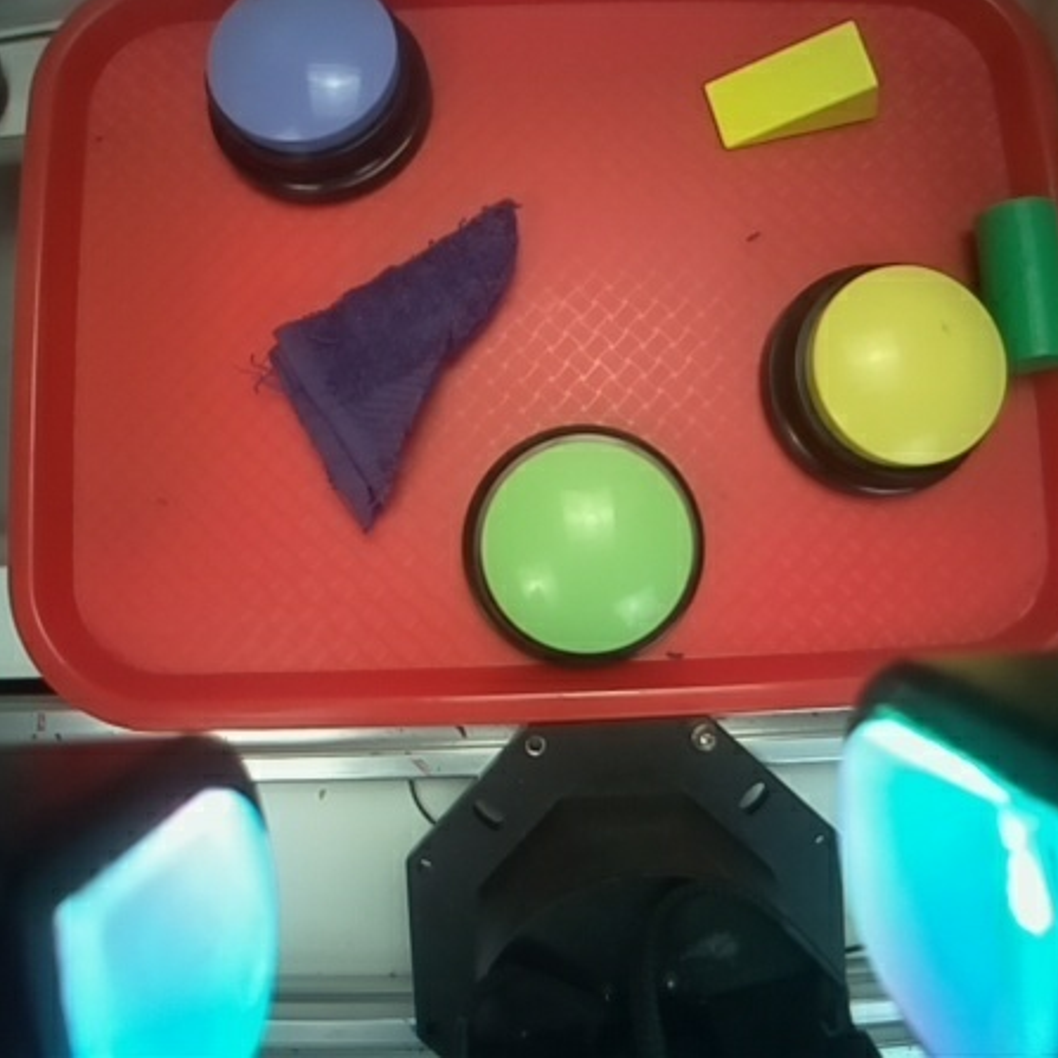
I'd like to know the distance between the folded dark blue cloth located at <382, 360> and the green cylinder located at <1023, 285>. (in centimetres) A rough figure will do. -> About 26 centimetres.
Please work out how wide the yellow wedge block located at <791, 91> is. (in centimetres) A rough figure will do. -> About 4 centimetres.
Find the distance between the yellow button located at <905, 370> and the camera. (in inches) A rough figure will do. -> About 11 inches.
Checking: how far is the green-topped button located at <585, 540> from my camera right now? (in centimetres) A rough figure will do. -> About 28 centimetres.
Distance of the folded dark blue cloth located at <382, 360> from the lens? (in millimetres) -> About 313 millimetres.
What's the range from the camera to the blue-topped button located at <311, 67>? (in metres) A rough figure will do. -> About 0.30 metres.
